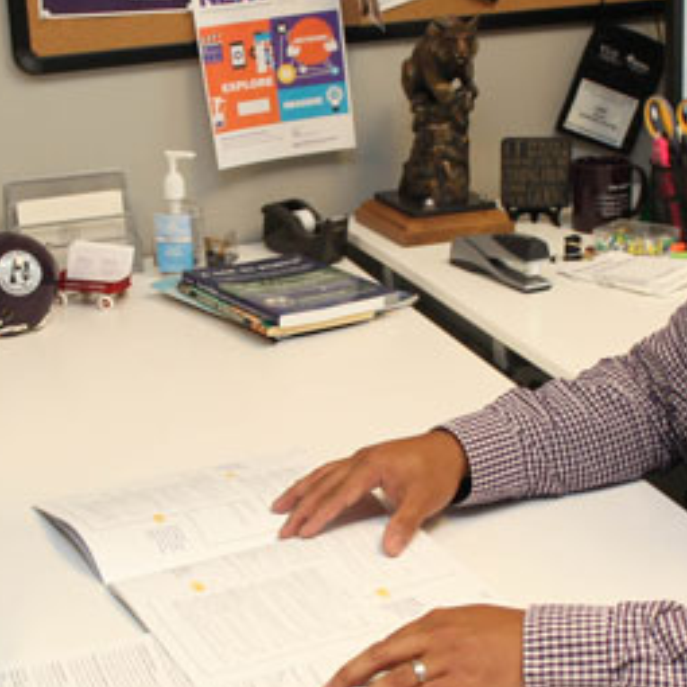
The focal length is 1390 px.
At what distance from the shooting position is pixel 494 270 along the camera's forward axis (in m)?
1.93

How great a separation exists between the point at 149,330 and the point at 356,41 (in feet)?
2.08

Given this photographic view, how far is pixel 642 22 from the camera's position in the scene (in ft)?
7.70

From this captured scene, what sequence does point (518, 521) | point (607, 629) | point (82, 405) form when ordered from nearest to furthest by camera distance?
1. point (607, 629)
2. point (518, 521)
3. point (82, 405)

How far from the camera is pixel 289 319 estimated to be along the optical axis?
1.77 metres

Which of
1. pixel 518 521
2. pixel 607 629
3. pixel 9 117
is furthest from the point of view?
pixel 9 117

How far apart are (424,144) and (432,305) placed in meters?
0.26

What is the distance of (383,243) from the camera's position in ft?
6.92

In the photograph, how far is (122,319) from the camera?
189cm

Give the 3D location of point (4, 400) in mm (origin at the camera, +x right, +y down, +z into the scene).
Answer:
(-398, 66, 1619)

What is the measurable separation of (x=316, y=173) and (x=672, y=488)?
73cm

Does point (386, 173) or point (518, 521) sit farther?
point (386, 173)

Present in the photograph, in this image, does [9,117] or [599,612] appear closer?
[599,612]

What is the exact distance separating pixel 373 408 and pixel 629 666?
58 cm

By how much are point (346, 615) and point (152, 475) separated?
335 mm

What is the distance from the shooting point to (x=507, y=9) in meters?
2.24

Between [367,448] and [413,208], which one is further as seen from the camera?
[413,208]

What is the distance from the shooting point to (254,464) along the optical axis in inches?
56.3

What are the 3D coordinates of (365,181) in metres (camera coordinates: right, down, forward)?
(0.04, -0.27, 2.27)

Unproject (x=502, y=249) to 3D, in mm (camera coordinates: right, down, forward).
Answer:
(225, -135, 1979)

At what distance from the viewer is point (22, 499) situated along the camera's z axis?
1380 millimetres

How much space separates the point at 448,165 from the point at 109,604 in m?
1.10

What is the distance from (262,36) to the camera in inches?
82.6
